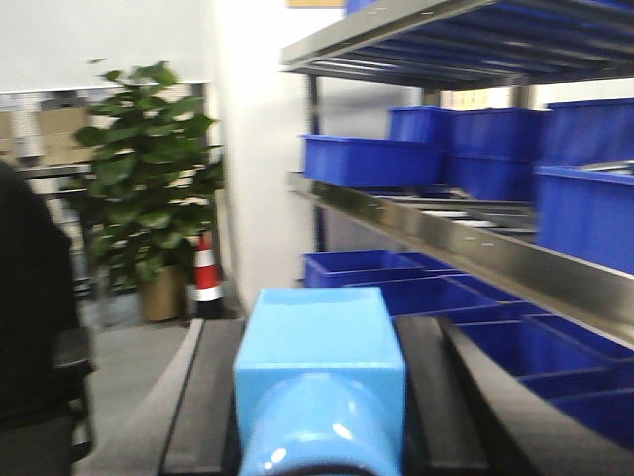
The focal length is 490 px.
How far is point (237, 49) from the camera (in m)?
2.247
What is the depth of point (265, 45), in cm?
227.7
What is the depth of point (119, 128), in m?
2.618
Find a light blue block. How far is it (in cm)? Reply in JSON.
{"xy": [319, 332], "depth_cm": 9.7}
